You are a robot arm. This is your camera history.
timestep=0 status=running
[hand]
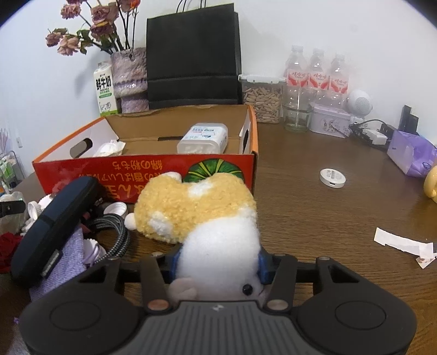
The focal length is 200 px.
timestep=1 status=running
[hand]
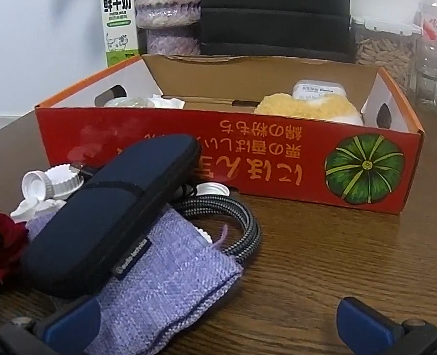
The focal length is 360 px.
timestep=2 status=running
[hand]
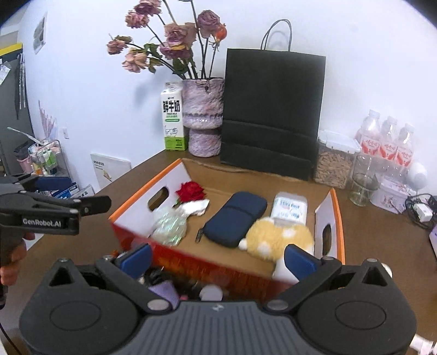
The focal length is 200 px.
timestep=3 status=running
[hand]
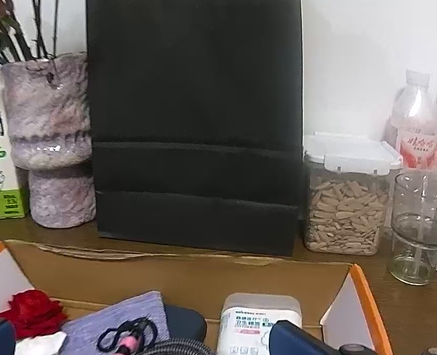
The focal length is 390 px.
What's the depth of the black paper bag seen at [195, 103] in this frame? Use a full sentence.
By my estimate, the black paper bag seen at [195, 103] is 43.2 centimetres from the camera.
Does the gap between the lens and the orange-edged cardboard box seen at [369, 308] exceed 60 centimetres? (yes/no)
No
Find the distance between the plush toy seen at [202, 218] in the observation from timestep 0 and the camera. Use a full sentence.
Measured from the camera, the plush toy seen at [202, 218] in the observation from timestep 0 is 12.6 centimetres away.
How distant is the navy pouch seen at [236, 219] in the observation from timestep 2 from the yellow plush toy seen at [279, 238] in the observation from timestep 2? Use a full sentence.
The distance separating the yellow plush toy seen at [279, 238] in the observation from timestep 2 and the navy pouch seen at [236, 219] in the observation from timestep 2 is roughly 8.9 centimetres.
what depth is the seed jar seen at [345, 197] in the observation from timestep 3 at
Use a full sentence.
The estimated depth of the seed jar seen at [345, 197] in the observation from timestep 3 from the camera is 43.4 centimetres.
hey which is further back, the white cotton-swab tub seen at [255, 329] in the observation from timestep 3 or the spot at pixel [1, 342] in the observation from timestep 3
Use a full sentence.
In terms of distance to the camera, between the white cotton-swab tub seen at [255, 329] in the observation from timestep 3 and the spot at pixel [1, 342] in the observation from timestep 3 the larger belongs to the white cotton-swab tub seen at [255, 329] in the observation from timestep 3.
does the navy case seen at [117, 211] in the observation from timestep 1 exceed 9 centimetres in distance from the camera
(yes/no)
Yes
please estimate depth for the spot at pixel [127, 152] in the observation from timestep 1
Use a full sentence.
Relative to the camera, the spot at pixel [127, 152] in the observation from timestep 1 sits at a depth of 25.3 centimetres.
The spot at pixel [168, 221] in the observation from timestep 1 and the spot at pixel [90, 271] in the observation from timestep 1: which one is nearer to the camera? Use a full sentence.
Between the spot at pixel [168, 221] in the observation from timestep 1 and the spot at pixel [90, 271] in the observation from timestep 1, the one closer to the camera is the spot at pixel [90, 271] in the observation from timestep 1.
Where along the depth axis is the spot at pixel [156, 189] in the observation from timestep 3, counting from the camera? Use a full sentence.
Relative to the camera, the spot at pixel [156, 189] in the observation from timestep 3 sits at a depth of 46.9 centimetres.
